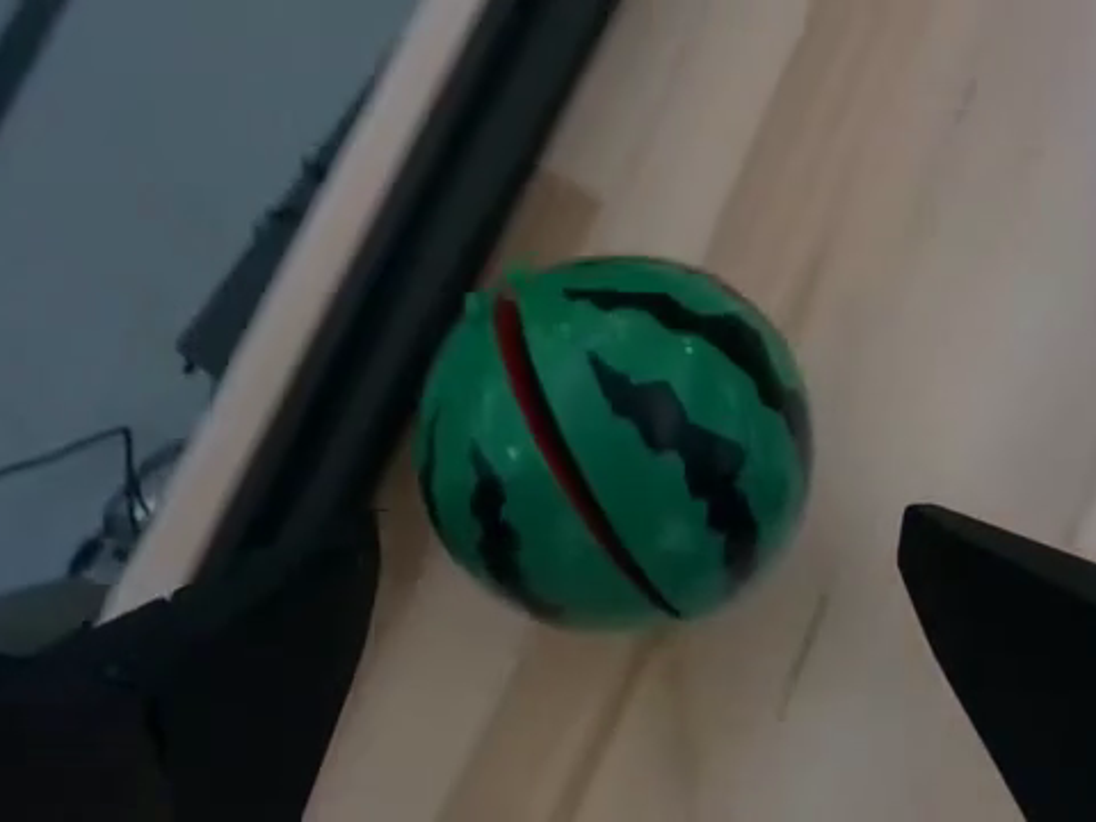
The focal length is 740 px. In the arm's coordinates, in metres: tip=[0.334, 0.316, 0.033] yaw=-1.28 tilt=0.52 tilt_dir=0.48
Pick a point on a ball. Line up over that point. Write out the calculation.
Ball: at (613, 441)
Going straight down, the gripper lands at: (648, 547)
Error right in the picture ≈ -0.003 m
Error up in the picture ≈ 0.014 m
Picture right, in the arm's axes = (cos(yaw), sin(yaw)) = (cos(-1.28), sin(-1.28)) = (0.287, -0.958)
Picture up, in the arm's axes = (-sin(yaw), cos(yaw)) = (0.958, 0.287)
Move = error right × picture right + error up × picture up = -0.003 × (0.287, -0.958) + 0.014 × (0.958, 0.287) = (0.013, 0.007) m
New position = tip + move = (0.334, 0.316) + (0.013, 0.007) = (0.347, 0.323) m
Length of the move = √(0.013² + 0.007²) = 0.015 m
Lined up to begin with (within 0.02 m)? 0.015 < 0.02, so yes
